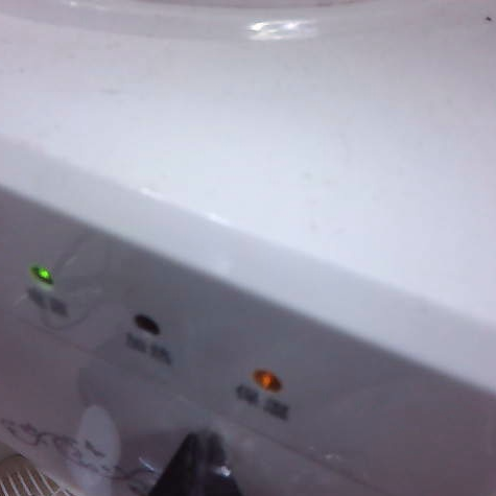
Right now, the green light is 44 millimetres from the gripper tips.
